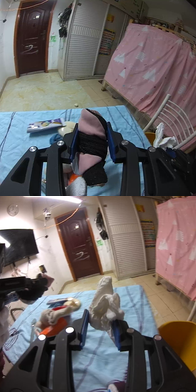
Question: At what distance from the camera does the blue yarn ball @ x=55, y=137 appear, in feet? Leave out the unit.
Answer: 0.6

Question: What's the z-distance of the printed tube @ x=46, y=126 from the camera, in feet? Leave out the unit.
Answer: 0.7

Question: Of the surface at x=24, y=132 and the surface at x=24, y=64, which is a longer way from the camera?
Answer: surface at x=24, y=64

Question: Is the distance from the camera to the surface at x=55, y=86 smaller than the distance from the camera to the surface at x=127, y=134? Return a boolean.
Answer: False

